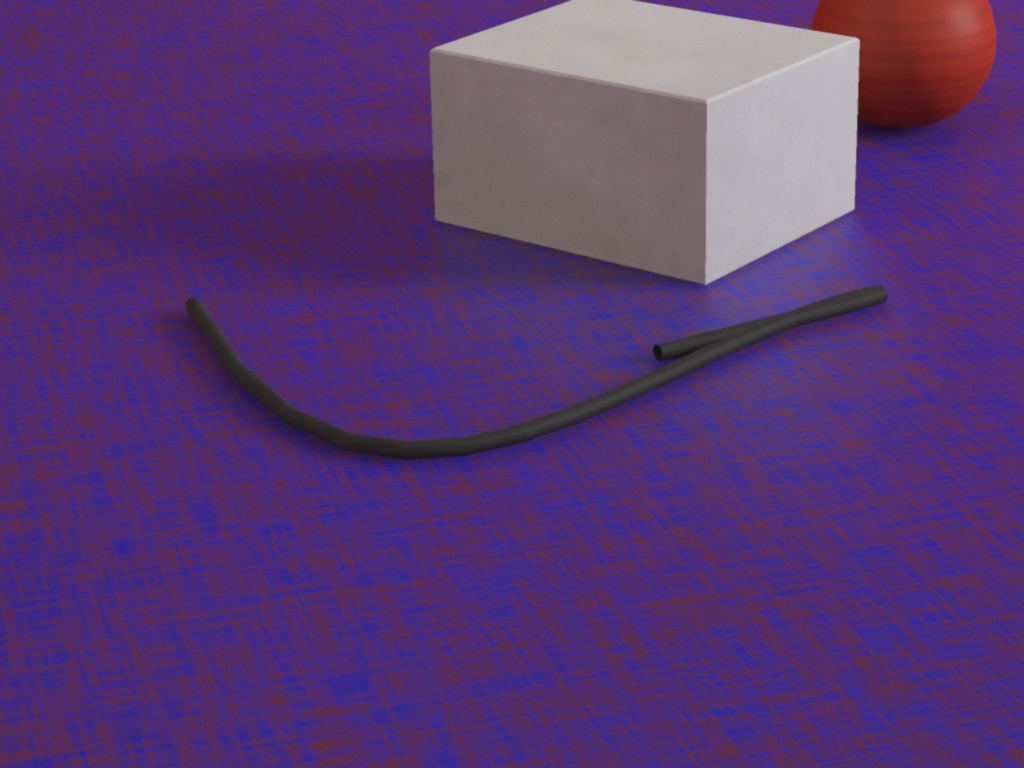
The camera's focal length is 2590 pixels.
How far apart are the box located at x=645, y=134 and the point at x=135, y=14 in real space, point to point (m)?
0.366
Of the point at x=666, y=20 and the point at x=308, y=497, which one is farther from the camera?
point at x=666, y=20
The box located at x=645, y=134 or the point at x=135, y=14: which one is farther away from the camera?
point at x=135, y=14
